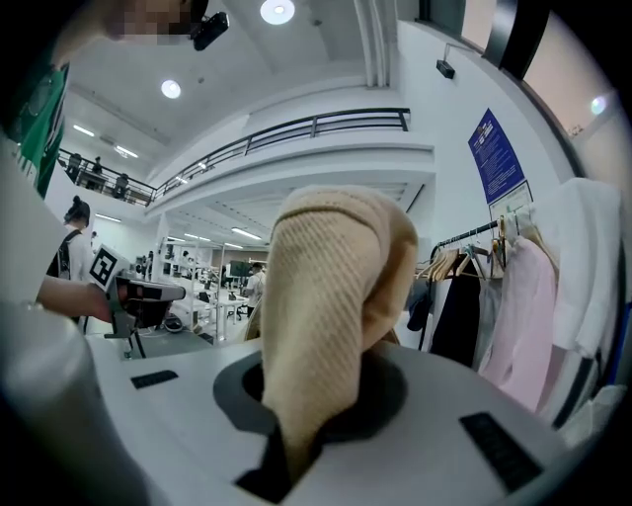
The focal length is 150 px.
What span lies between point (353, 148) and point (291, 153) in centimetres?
72.1

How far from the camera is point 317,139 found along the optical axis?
1481 millimetres

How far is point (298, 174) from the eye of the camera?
1612 millimetres

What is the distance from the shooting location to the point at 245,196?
2.191m

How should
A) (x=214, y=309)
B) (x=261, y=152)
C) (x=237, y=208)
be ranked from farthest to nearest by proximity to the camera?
1. (x=237, y=208)
2. (x=214, y=309)
3. (x=261, y=152)

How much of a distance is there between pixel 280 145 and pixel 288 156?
0.660ft

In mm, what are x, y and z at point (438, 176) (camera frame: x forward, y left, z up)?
(1114, -1192, 752)

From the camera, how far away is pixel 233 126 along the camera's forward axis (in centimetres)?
280.2

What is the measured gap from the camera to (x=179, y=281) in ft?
8.404

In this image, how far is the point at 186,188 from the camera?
2.347m

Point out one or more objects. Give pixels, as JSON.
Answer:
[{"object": "garment", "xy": [336, 288]}]

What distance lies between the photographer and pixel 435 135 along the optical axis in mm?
1001

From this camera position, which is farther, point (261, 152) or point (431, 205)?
point (261, 152)

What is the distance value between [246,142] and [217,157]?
0.815 m

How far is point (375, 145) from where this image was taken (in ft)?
4.336

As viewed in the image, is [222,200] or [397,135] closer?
[397,135]

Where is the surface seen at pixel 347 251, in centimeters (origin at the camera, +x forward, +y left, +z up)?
(5.8, -1.2, 0.1)

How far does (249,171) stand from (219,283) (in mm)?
2157
